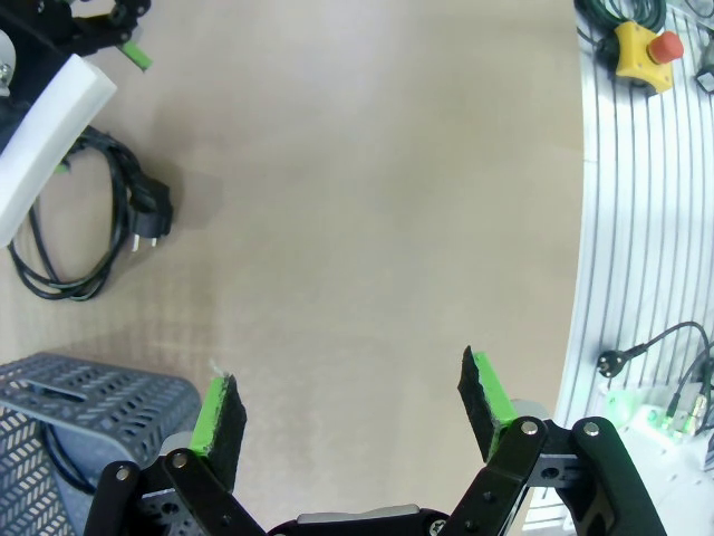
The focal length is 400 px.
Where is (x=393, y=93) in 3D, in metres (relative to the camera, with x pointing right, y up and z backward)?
(0.027, 0.137, -0.286)

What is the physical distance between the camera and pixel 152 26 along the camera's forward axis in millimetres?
277

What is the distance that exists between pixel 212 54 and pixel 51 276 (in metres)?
0.246

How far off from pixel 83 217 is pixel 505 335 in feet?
1.223

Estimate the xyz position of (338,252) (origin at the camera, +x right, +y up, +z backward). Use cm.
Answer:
(-1.4, 1.5, -29.9)

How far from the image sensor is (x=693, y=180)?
1.406 ft

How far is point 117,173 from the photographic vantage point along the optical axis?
0.895 feet

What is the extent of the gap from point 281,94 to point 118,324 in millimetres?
235

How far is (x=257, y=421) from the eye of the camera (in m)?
0.315

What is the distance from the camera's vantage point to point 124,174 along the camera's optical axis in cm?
27.4

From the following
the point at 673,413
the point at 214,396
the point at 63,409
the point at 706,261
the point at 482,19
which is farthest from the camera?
the point at 706,261

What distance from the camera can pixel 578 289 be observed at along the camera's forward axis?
1.476ft

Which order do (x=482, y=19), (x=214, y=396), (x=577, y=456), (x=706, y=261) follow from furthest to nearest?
(x=706, y=261)
(x=482, y=19)
(x=214, y=396)
(x=577, y=456)

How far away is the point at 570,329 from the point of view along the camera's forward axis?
0.306m

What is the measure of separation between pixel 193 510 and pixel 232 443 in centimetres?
4.3

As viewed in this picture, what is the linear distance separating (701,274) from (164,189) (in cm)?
67.4

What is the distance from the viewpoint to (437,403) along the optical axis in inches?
12.30

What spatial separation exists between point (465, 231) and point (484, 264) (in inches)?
1.15

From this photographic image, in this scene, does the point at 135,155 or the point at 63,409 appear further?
the point at 135,155

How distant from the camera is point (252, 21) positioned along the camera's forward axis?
0.912ft

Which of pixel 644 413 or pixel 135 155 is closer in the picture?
pixel 135 155

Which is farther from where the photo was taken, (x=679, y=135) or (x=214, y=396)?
(x=679, y=135)

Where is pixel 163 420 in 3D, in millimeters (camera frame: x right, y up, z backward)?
(-135, -102, -247)
